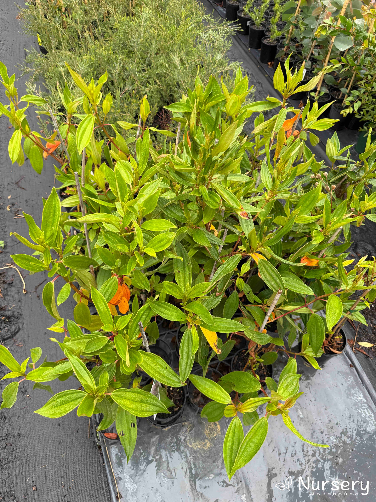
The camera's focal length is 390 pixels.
Operator: Do you think the black plastic nursery pot at (329, 351) or the green leaf at (232, 444) is closer to the camera? Answer in a sentence.
Robot: The nearer to the camera, of the black plastic nursery pot at (329, 351) and the green leaf at (232, 444), is the green leaf.
Operator: What's the distance from my viewpoint to the plant stake in pot at (155, 383)? Answer in a sentence.
Robot: Judging by eye, the plant stake in pot at (155, 383) is 76.5 cm from the camera.
Operator: Give the depth of pixel (8, 268) relative to the camera. Answer in a sentence.
Robot: The distance from the camera to pixel (8, 268) comes out to 136.4 cm.
Operator: How far does the camera sit from pixel (2, 284)? Answer in a sentence.
Robot: The estimated depth of pixel (2, 284) from the camera is 132.5 cm.
Operator: What's the additional depth of pixel (7, 294) compared with pixel (248, 386)? Answer in a sentence.
Robot: Depth-wise, pixel (7, 294) exceeds pixel (248, 386) by 58.8 cm.
